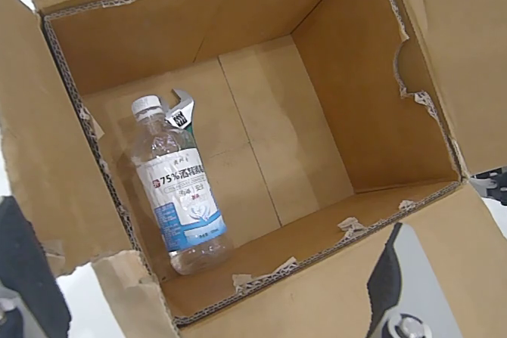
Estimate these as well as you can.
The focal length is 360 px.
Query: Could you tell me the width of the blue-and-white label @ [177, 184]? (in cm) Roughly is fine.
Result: Best guess: 6 cm.
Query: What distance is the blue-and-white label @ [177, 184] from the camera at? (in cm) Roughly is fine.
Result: Maybe 35 cm.
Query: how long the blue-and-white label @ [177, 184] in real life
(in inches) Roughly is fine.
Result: close to 4 in
